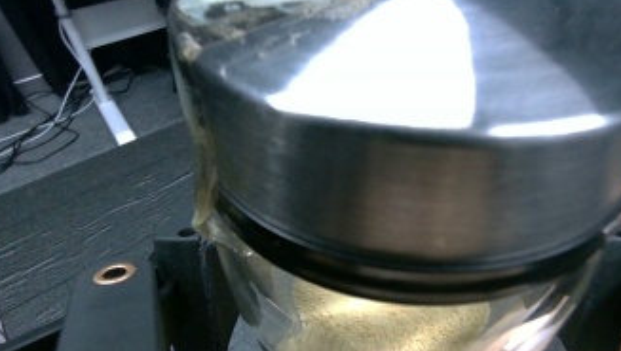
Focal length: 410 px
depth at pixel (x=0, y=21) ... 186 cm.
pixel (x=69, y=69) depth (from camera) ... 197 cm.
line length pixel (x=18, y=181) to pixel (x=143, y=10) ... 84 cm.
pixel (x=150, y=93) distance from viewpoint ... 188 cm.
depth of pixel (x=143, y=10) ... 182 cm.
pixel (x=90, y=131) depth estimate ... 183 cm.
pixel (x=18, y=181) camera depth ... 162 cm.
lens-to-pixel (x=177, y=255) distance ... 8 cm.
